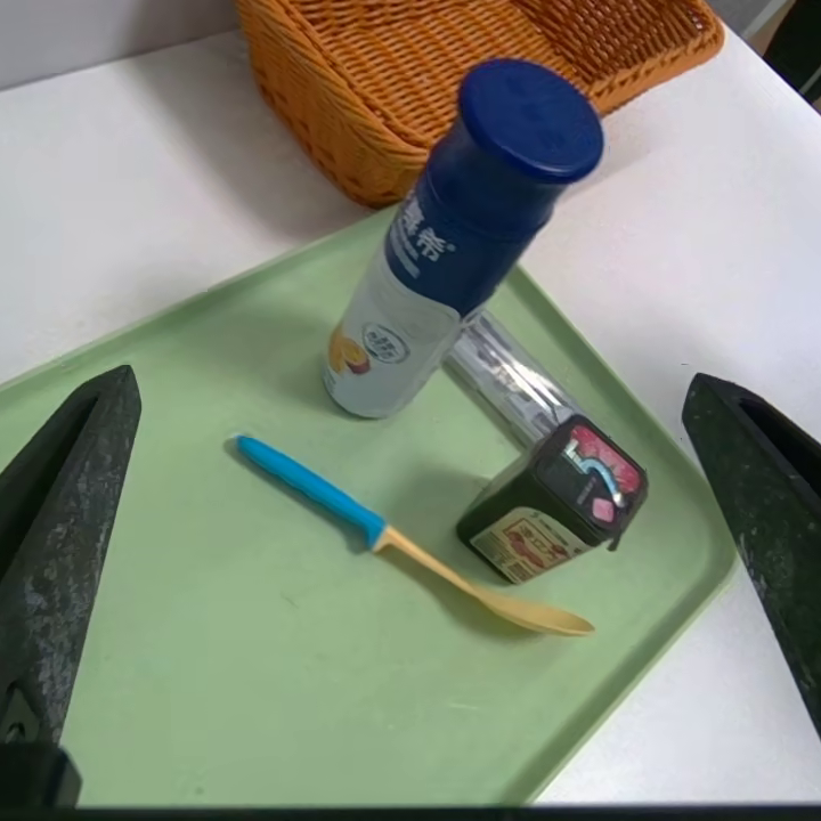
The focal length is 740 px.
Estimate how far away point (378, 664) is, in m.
0.313
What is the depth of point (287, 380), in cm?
36.1
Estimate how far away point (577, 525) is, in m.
0.282
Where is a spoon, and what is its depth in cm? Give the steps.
Position in the image: (538, 617)
Endpoints: (241, 454), (570, 636)
Apparent size = √((570 - 241)² + (636 - 454)²) = 376 px
True size ≈ 16.3 cm
Depth = focal length × true size / apparent size = 740 × 16.3 / 376 = 32.1 cm
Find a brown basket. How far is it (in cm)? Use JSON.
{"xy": [356, 95], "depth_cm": 34.1}
